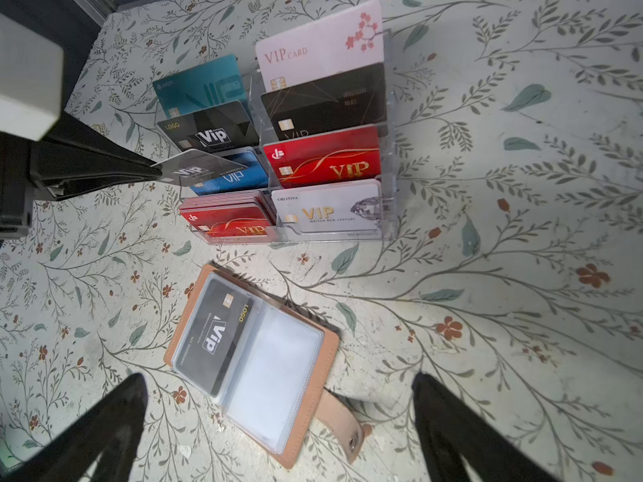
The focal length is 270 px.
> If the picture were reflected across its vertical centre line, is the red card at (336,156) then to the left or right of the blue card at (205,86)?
Left
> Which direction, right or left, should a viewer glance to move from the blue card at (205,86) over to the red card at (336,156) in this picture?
Right
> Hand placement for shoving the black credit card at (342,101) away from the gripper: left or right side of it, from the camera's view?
Left
